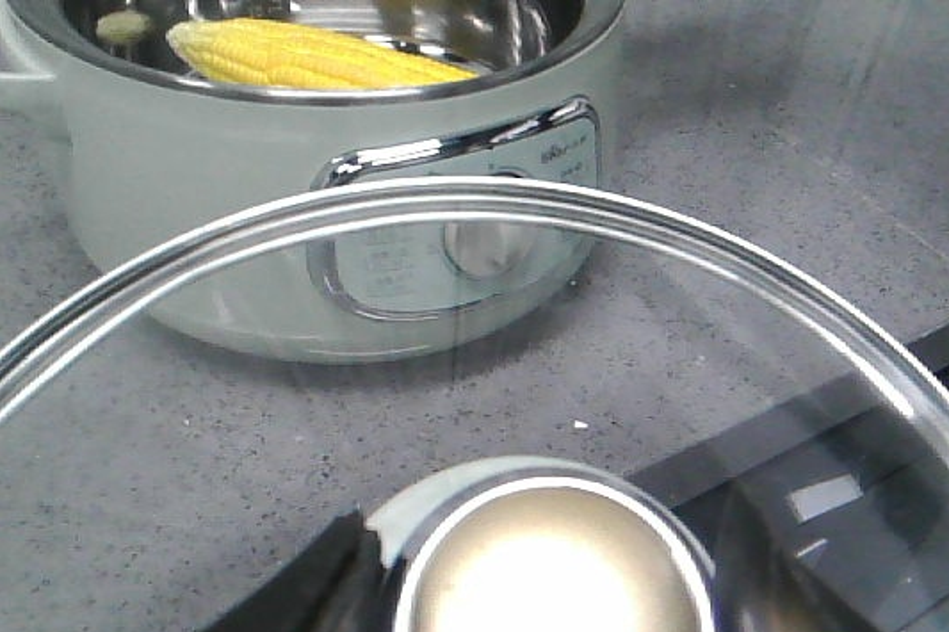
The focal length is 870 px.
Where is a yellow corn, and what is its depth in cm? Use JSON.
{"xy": [251, 52], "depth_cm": 39.1}
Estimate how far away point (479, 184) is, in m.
0.201
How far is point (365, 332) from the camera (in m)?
0.338
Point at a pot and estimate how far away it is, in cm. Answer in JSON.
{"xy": [161, 150], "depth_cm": 29.3}
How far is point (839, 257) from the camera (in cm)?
46.6
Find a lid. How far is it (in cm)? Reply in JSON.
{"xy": [675, 364], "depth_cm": 40.1}
